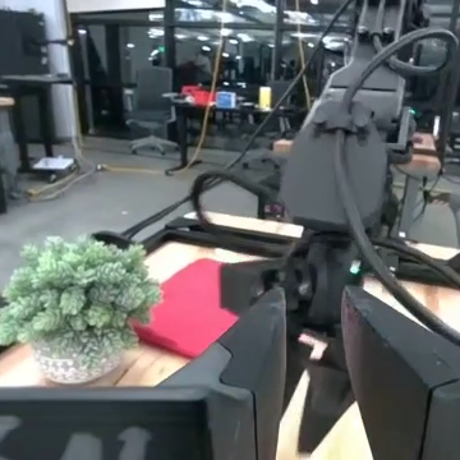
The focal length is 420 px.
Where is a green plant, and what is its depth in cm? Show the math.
Location: (81, 288)
Endpoints: (8, 284), (149, 309)
Span in pixels = √((149 − 8)² + (309 − 284)²) = 143 px
True span ≈ 13.3 cm
Depth = focal length × true span ÷ span in pixels = 420 × 13.3 ÷ 143 = 39.1 cm
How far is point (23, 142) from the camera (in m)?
3.859
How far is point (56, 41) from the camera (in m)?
4.213
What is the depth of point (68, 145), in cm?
489.8
